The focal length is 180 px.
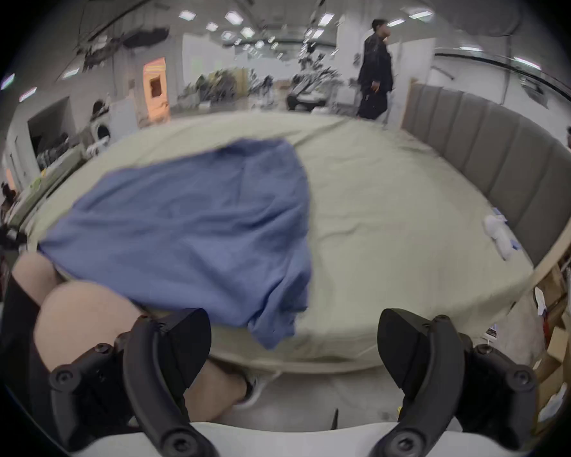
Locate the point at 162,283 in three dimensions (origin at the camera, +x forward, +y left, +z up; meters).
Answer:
(0.177, 0.143, -0.064)

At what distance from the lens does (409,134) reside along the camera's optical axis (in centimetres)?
84.6

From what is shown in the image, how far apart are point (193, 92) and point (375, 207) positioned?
7369mm

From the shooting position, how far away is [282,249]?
0.693 ft

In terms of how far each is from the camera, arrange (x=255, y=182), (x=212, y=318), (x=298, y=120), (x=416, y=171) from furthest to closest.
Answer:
(x=298, y=120)
(x=416, y=171)
(x=255, y=182)
(x=212, y=318)

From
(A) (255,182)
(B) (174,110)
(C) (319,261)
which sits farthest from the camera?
(B) (174,110)

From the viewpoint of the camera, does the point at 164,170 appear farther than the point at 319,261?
Yes

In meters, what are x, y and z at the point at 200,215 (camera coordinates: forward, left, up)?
(0.249, 0.123, 0.019)

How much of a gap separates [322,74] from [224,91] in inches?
167.33

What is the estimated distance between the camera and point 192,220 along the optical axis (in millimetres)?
245

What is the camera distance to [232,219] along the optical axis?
9.60 inches

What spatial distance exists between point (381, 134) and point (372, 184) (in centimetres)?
56.9

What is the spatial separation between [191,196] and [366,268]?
29.6 centimetres

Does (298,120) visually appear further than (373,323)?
Yes

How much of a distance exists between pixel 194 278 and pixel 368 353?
209 millimetres

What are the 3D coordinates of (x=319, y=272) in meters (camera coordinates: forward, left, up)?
(0.205, -0.039, -0.051)

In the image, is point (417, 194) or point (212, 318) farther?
point (417, 194)

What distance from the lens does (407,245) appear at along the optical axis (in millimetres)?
234

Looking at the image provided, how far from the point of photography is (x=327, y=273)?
8.06 inches

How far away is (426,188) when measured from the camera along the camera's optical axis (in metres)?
0.36

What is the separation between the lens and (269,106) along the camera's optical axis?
408.6 centimetres

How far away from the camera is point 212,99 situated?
5.16 meters

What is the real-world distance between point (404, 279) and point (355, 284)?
0.233ft
